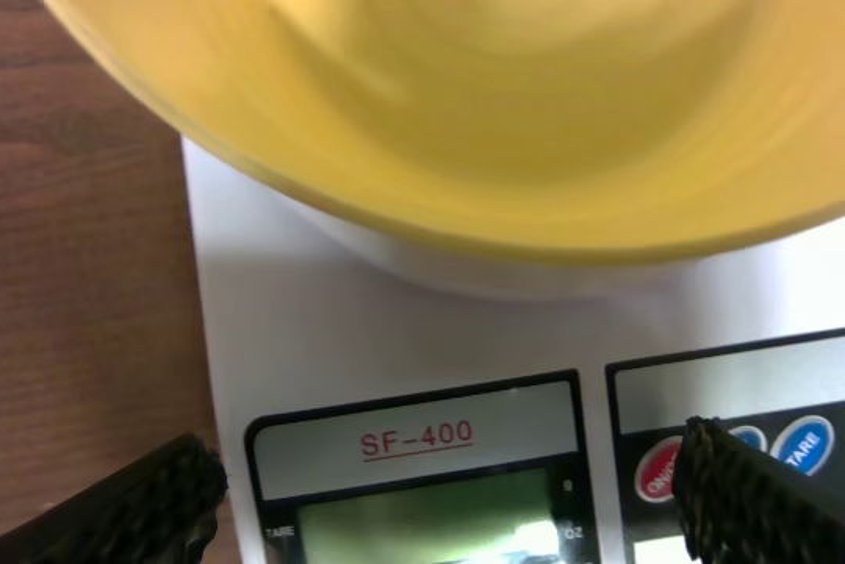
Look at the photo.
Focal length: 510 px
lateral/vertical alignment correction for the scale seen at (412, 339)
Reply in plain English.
To face the scale seen at (412, 339) head-on, the hand should translate 0.006 m to the left and 0.017 m up.
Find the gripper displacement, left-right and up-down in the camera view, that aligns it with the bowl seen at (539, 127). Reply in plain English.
Before approaching the bowl seen at (539, 127), the arm must first move 0.016 m to the right and 0.058 m up.
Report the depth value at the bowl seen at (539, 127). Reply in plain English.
Seen from the camera, the bowl seen at (539, 127) lies at a depth of 0.086 m.
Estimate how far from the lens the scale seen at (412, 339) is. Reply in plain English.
The scale seen at (412, 339) lies at roughly 0.102 m from the camera.
